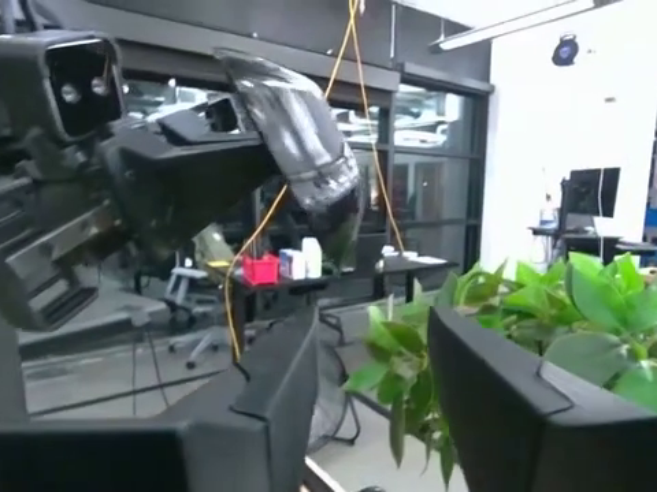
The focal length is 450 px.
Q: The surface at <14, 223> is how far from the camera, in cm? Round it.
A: 18 cm
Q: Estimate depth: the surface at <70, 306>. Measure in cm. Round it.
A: 19 cm
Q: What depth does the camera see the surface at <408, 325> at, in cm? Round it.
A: 29 cm
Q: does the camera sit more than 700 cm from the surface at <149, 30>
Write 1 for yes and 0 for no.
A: 0
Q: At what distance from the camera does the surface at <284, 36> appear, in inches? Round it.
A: 138 in
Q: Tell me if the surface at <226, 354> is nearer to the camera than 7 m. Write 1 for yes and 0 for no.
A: 1
